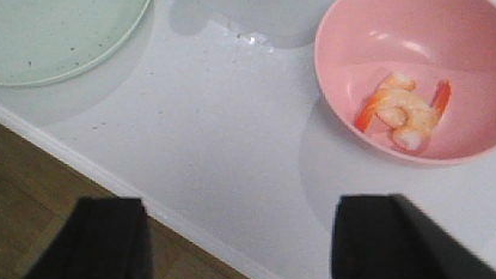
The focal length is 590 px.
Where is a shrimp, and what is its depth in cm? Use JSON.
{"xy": [411, 117], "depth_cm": 38.8}
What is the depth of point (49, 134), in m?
0.402
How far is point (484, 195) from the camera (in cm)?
38.6
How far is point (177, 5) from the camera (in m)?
0.451
